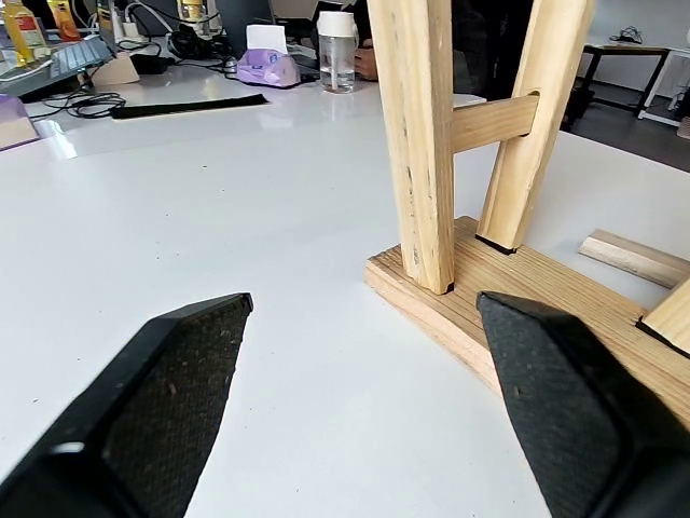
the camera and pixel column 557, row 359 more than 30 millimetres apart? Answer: Yes
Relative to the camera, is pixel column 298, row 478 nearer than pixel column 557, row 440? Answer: No
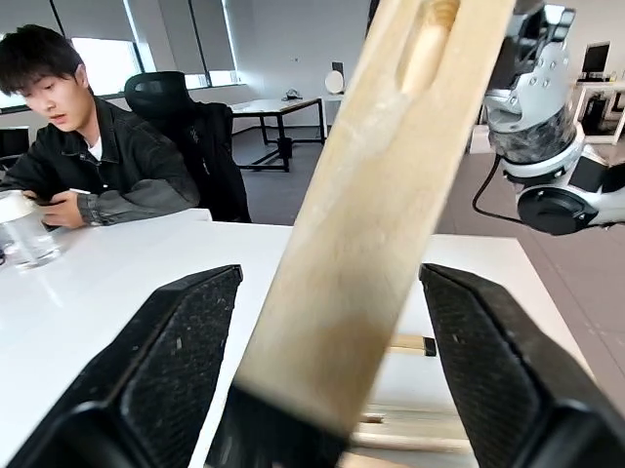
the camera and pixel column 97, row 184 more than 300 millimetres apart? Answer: Yes
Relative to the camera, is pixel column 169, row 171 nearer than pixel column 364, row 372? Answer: No
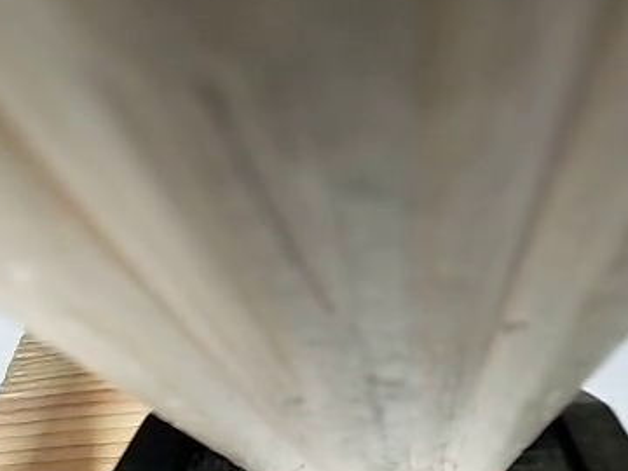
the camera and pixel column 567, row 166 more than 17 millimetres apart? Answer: Yes
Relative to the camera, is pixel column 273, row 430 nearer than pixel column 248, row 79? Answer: No
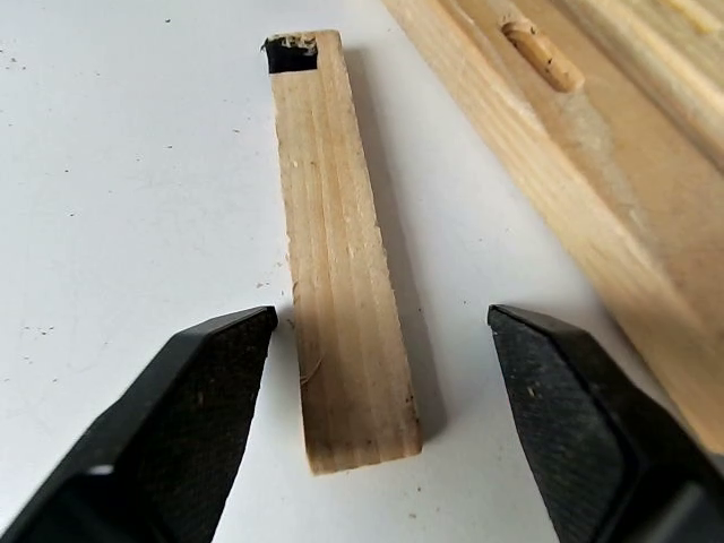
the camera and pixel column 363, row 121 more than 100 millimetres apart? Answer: Yes
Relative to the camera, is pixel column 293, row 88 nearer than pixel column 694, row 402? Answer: No
